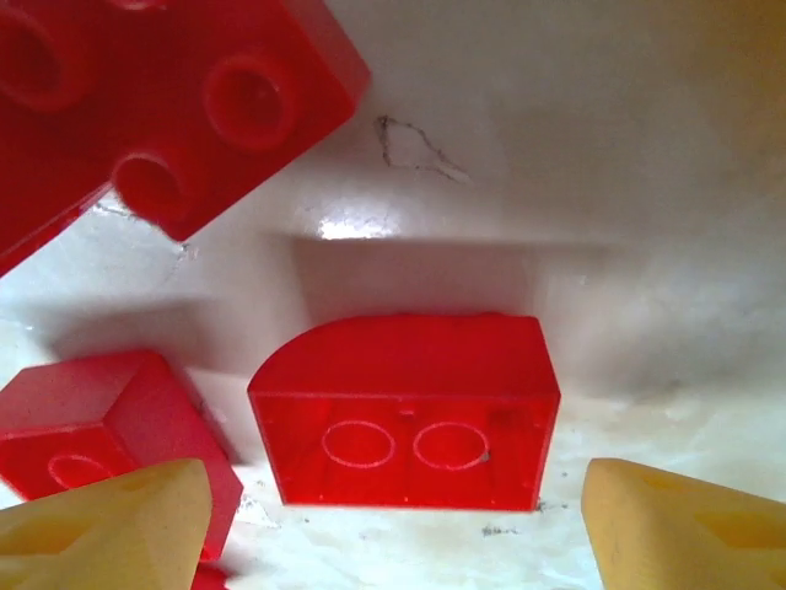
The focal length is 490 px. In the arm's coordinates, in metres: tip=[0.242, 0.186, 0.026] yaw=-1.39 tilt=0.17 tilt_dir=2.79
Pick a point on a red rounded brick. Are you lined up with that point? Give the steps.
Red rounded brick: pixel (405, 418)
Spot straight below the gripper: (396, 482)
Gap right in the picture ≈ 0.002 m
Gap up in the picture ≈ 0.021 m
Picture right, in the arm's axes = (cos(yaw), sin(yaw)) = (cos(-1.39), sin(-1.39)) = (0.180, -0.984)
Picture up, in the arm's axes = (-sin(yaw), cos(yaw)) = (0.984, 0.180)
Move = gap right × picture right + gap up × picture up = 0.002 × (0.180, -0.984) + 0.021 × (0.984, 0.180) = (0.021, 0.002) m
New position = tip + move = (0.242, 0.186) + (0.021, 0.002) = (0.263, 0.188) m
Distance to move = √(0.021² + 0.002²) = 0.021 m
Lined up (within 0.02 m)? 0.021 ≥ 0.02, so no
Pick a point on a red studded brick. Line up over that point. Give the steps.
Red studded brick: pixel (171, 86)
Spot straight below the gripper: (396, 482)
Gap right in the picture ≈ -0.024 m
Gap up in the picture ≈ 0.071 m
Picture right, in the arm's axes = (cos(yaw), sin(yaw)) = (cos(-1.39), sin(-1.39)) = (0.180, -0.984)
Picture up, in the arm's axes = (-sin(yaw), cos(yaw)) = (0.984, 0.180)
Move = gap right × picture right + gap up × picture up = -0.024 × (0.180, -0.984) + 0.071 × (0.984, 0.180) = (0.066, 0.036) m
New position = tip + move = (0.242, 0.186) + (0.066, 0.036) = (0.308, 0.222) m
Distance to move = √(0.066² + 0.036²) = 0.075 m
Lined up before the move (within 0.02 m)? 0.075 ≥ 0.02, so no
